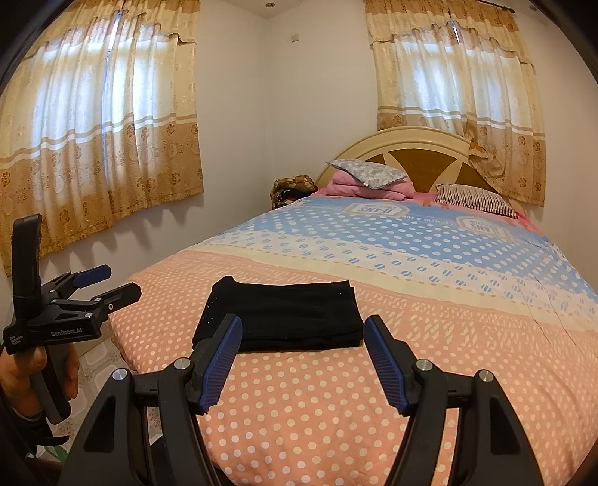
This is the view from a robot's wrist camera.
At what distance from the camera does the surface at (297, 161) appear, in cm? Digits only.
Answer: 207.9
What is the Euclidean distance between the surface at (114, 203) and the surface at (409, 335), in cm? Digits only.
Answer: 146.6
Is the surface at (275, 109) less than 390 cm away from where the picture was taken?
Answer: Yes.
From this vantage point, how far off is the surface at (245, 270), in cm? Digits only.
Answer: 59.7
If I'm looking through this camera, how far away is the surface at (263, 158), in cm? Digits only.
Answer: 206.3
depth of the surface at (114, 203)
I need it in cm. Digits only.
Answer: 97.7
